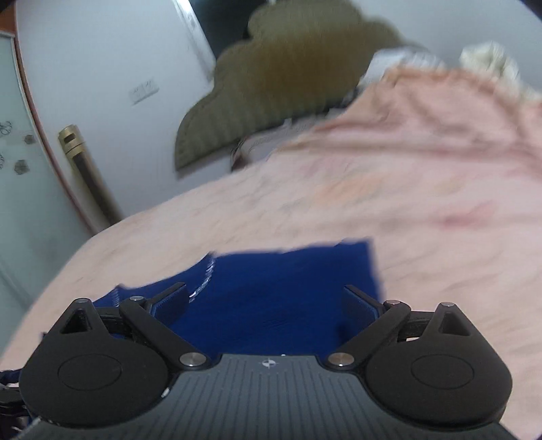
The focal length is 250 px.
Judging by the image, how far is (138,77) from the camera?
1127mm

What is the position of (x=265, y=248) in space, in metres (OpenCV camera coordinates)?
(-0.004, 0.027, 0.302)

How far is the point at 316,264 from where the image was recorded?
22.9cm

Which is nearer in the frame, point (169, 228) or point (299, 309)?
point (299, 309)

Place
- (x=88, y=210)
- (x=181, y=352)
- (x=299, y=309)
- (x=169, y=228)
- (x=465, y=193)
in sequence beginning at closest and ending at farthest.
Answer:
(x=181, y=352)
(x=299, y=309)
(x=465, y=193)
(x=169, y=228)
(x=88, y=210)

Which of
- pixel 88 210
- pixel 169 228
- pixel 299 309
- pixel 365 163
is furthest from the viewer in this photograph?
pixel 88 210

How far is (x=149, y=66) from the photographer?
112.2 centimetres

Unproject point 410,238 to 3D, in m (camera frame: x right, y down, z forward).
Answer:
(0.141, 0.012, 0.223)

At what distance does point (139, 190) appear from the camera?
137.8 cm

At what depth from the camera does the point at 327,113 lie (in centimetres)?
113.8

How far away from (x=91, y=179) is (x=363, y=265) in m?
1.353

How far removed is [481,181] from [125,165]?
62.39 inches

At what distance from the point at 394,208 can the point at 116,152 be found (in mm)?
1506

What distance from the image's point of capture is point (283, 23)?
115.3 centimetres

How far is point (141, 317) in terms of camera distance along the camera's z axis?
2.88 inches

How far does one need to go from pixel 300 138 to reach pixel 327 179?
27.9 cm

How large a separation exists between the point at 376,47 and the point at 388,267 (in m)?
1.823

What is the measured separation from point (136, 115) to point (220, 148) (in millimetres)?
556

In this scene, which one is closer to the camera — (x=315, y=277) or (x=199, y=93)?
(x=315, y=277)

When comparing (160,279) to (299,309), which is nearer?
(299,309)

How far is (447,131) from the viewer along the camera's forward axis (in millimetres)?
344

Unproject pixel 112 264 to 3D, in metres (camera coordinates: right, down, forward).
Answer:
(-0.327, 0.082, 0.448)

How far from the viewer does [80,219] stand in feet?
4.409
